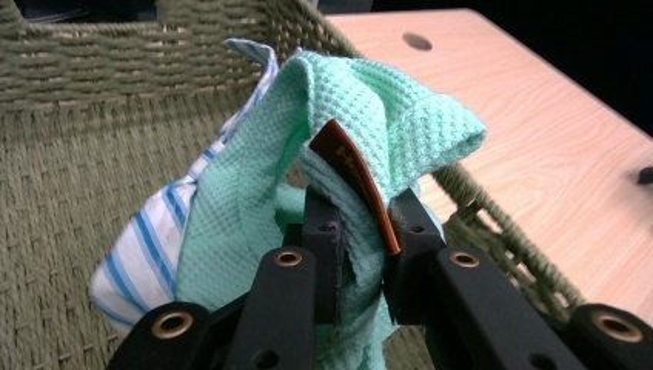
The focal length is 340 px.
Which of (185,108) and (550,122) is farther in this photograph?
(550,122)

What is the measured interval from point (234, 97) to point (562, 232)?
0.352 metres

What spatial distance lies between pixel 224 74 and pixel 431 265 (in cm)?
29.2

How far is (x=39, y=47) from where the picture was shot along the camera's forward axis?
0.227 metres

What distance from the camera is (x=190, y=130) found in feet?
0.933

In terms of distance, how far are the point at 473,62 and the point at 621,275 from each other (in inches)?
13.72

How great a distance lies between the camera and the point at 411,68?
45.7 cm

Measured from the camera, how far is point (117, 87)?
0.273m

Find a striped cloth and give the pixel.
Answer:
(147, 247)

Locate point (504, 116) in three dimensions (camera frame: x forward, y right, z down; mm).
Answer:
(445, 238, -92)

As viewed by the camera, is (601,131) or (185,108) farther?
(601,131)

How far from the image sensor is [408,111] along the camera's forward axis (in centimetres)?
9.6

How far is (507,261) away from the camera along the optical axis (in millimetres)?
154

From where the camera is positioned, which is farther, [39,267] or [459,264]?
[39,267]

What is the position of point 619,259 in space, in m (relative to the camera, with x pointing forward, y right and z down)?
(0.331, 0.293, 0.074)

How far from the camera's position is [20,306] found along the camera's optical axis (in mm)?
178

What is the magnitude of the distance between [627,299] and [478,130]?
332mm

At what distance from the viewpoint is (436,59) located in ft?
1.622
